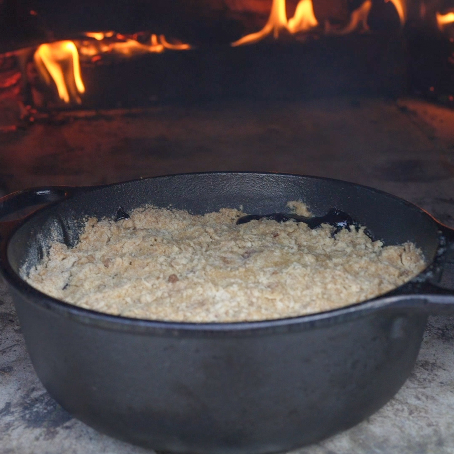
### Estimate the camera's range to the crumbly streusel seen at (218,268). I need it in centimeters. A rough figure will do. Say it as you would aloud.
Forty-six centimetres

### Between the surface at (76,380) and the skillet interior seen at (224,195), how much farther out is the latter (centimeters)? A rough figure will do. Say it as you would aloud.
Fifteen centimetres

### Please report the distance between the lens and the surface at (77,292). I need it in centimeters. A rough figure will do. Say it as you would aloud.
Forty-five centimetres

